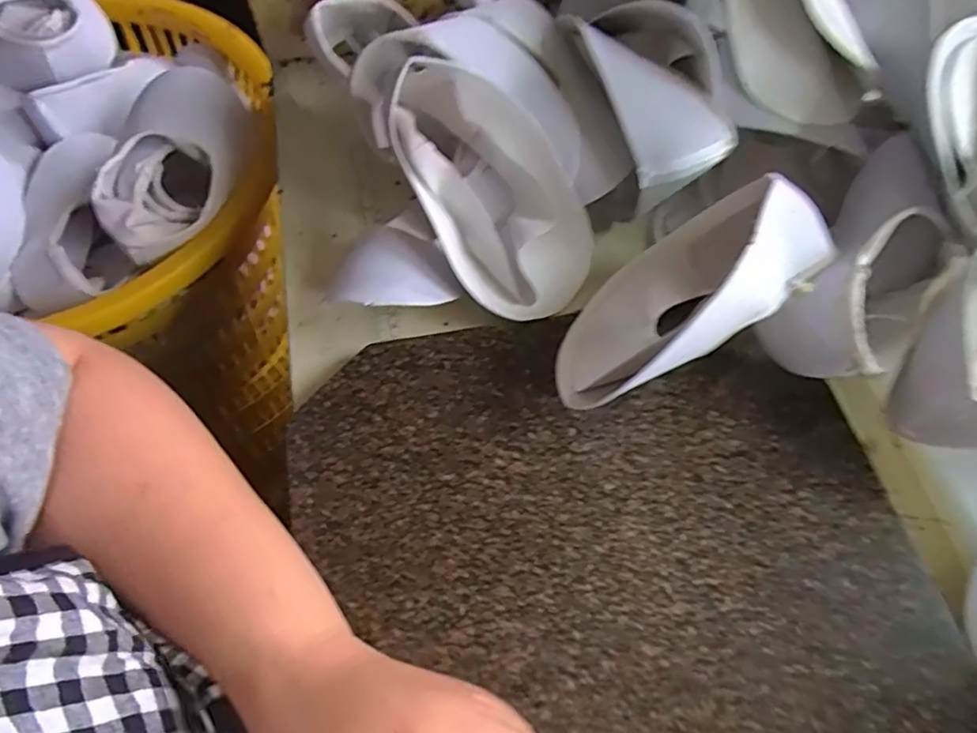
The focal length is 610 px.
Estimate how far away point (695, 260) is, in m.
0.323
